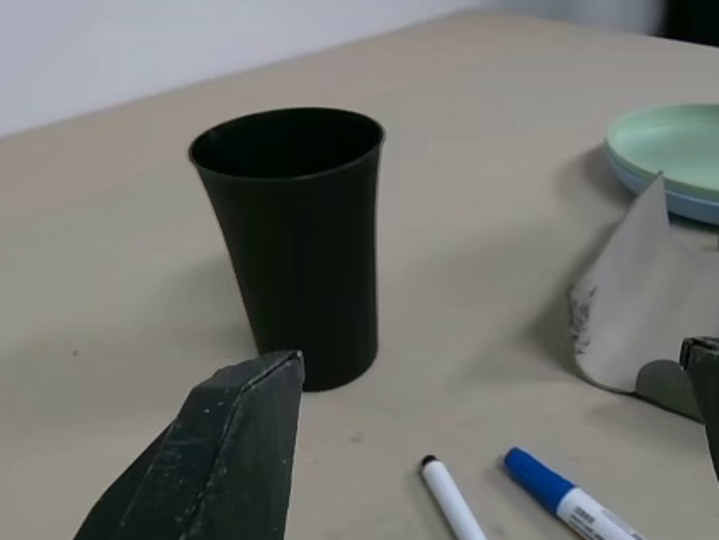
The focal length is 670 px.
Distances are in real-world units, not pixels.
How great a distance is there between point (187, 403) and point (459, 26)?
2.719ft

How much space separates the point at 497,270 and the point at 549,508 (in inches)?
6.60

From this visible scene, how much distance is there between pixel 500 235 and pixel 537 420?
0.159 meters

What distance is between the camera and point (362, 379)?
314 mm

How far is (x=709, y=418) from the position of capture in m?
0.093

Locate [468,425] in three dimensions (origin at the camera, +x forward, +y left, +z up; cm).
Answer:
(28.3, -4.7, -6.7)

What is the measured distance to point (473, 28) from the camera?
0.824m

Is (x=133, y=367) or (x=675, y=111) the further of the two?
(x=675, y=111)

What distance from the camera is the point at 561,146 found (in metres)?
0.522

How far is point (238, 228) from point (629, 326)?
0.196 metres

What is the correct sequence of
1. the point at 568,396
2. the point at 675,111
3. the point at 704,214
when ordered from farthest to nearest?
1. the point at 675,111
2. the point at 704,214
3. the point at 568,396

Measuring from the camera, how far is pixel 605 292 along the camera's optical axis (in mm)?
317

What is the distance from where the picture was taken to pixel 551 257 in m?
0.389

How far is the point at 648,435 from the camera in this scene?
269 mm

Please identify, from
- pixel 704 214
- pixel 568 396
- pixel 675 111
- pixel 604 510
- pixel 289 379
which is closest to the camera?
pixel 289 379

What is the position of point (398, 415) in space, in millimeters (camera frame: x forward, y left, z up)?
(293, -18, -64)

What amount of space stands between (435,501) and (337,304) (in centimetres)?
9.0

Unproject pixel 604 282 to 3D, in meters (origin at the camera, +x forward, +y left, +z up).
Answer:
(0.317, -0.120, -0.006)

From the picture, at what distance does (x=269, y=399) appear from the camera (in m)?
0.086

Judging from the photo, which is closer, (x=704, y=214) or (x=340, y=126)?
(x=340, y=126)

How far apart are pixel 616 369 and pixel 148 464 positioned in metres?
0.273

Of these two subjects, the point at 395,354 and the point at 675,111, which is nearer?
the point at 395,354

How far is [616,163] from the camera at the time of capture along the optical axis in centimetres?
45.2
